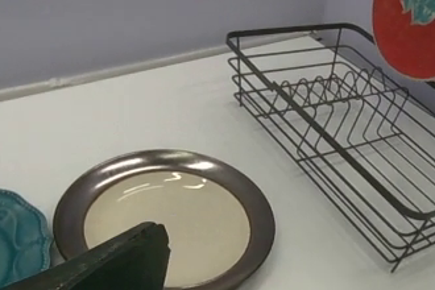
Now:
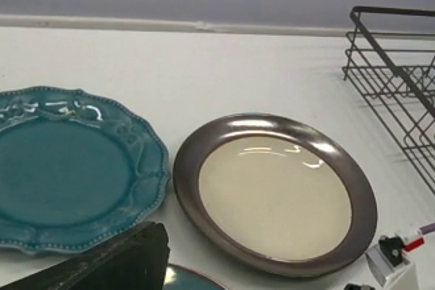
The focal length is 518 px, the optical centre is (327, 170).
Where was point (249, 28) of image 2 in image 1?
[107, 72]
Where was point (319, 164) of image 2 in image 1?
[203, 183]
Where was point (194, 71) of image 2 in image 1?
[57, 130]
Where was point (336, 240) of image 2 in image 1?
[238, 252]
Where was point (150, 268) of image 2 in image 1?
on the gripper
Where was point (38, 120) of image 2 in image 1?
out of view
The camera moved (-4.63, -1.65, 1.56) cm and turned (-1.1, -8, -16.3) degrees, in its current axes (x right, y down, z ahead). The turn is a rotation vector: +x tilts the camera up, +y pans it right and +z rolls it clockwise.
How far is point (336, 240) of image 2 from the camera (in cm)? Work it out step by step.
In image 1: (238, 252)
Lens distortion: small
With the camera's turn undone = (238, 252) rotated by (1.1, 8, 16.3) degrees = (293, 223)
Disparity in x = 293 - 336 = -43 px
Pixels from centre = 293 - 327 = -34 px
Depth = (focal length * move right - pixels from centre * move ahead) / disparity = (518 * (-4.63) - (-34) * 1.56) / (-43) = (-2398.34 - (-53.04)) / (-43) = -2345.3 / (-43) = 54.5 cm
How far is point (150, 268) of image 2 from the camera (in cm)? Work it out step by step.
In image 1: it moves with the camera, so can't triangulate
Depth by eye ≈ 13.7 cm
